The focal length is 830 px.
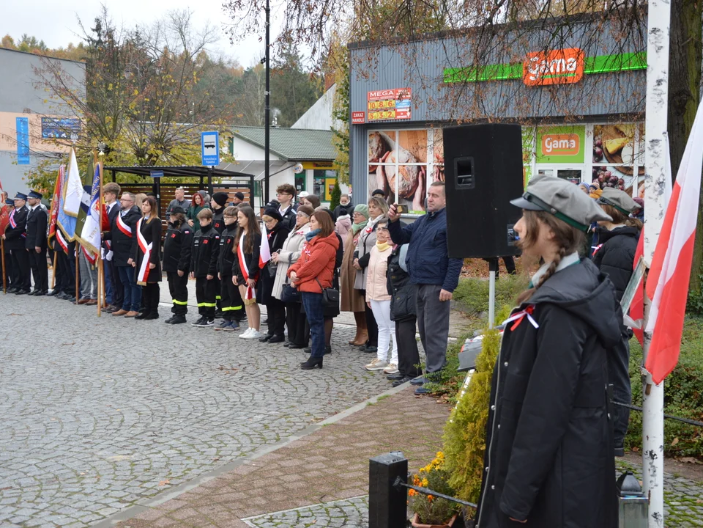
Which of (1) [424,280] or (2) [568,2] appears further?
(2) [568,2]

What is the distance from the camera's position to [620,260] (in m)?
5.73

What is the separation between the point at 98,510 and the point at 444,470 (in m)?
2.30

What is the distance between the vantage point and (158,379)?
9128mm

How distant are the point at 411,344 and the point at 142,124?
71.4ft

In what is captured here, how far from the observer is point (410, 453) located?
626cm

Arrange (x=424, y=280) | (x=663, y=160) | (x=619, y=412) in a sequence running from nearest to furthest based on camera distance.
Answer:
(x=663, y=160), (x=619, y=412), (x=424, y=280)

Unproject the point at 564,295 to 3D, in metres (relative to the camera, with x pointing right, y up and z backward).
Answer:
(0.75, -0.11, -2.88)

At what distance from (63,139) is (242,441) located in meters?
24.1

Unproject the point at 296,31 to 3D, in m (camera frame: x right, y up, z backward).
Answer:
(-0.66, 2.78, -9.92)

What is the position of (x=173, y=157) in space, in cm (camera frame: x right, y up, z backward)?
(-620, 371, -2878)

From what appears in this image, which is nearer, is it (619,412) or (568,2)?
(619,412)

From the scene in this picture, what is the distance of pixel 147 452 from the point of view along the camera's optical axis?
259 inches

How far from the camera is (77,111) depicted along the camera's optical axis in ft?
95.8

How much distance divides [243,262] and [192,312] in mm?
3328

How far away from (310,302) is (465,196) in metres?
4.16

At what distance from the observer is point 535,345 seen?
9.69 feet

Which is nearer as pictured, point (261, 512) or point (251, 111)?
point (261, 512)

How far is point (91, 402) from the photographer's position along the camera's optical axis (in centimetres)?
813

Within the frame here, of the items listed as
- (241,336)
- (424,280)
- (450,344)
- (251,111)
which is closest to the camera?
(424,280)

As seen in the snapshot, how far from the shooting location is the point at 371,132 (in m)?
30.0

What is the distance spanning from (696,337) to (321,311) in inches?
160

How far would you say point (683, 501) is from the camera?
5.32 metres
